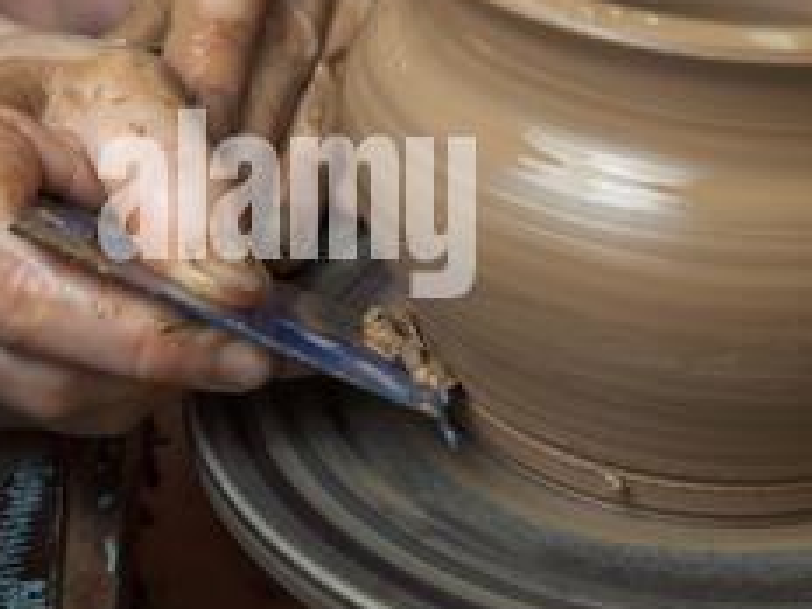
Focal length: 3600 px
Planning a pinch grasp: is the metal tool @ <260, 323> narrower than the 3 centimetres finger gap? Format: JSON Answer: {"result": true}
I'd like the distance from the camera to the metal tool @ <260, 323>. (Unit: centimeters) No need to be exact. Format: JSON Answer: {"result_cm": 94}
